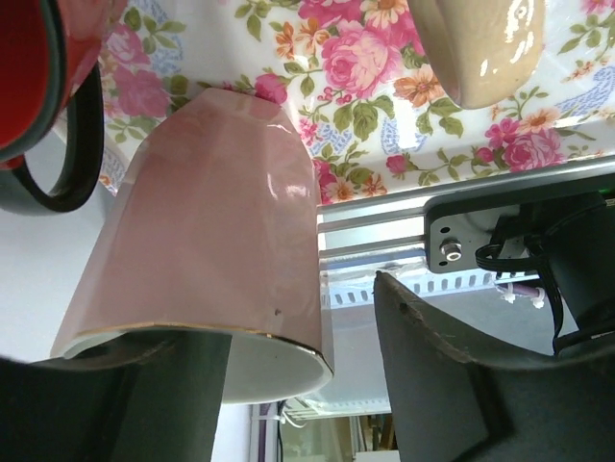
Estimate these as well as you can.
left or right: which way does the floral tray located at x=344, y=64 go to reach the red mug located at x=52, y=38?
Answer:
Left
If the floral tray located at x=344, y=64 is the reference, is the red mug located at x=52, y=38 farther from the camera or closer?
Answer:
Closer
